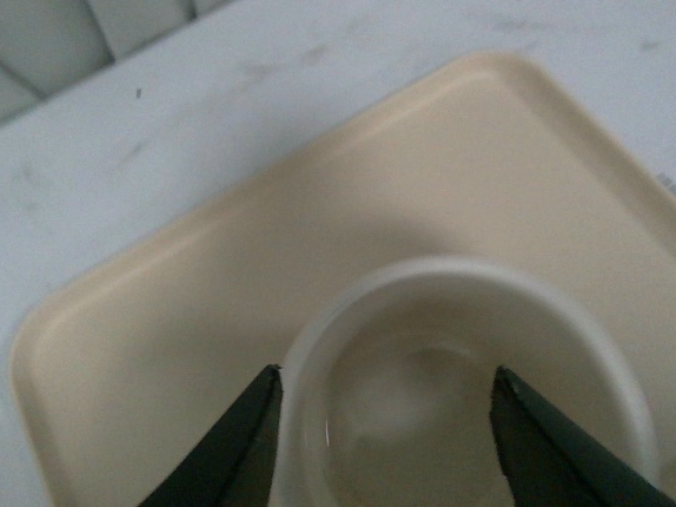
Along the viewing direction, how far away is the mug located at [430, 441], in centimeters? Around 18.6 cm
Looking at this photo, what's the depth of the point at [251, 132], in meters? Around 0.261 m
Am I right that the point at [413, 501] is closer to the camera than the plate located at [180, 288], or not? Yep
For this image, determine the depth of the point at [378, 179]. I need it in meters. Around 0.241 m
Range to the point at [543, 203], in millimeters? Around 227 mm
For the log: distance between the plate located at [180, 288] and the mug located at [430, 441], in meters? Around 0.133 m
